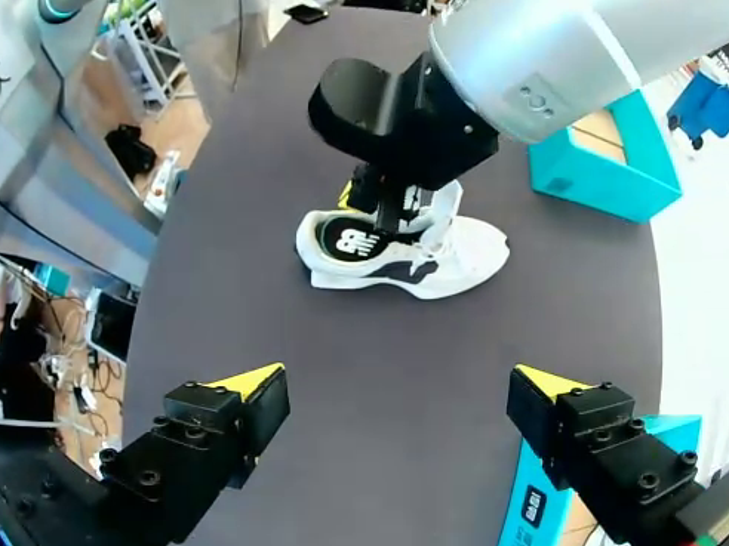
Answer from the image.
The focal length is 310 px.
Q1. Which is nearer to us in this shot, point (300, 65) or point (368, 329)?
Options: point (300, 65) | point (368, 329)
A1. point (368, 329)

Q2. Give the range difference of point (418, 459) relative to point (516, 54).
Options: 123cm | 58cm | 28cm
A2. 28cm

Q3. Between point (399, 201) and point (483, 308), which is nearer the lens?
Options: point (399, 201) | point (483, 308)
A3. point (399, 201)

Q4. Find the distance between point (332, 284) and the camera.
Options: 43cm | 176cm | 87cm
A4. 43cm

